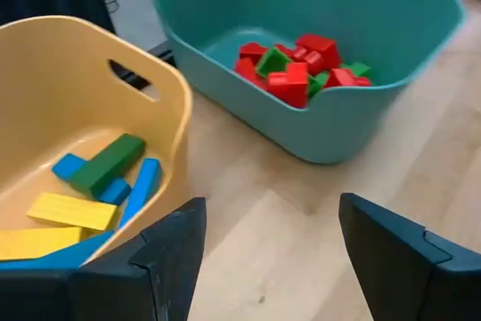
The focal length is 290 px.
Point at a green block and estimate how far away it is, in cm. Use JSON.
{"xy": [115, 160], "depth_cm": 26.7}
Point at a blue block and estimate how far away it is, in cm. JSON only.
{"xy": [146, 185], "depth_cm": 25.3}
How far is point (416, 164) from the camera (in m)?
0.30
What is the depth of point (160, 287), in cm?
6.5
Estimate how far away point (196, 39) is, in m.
0.38
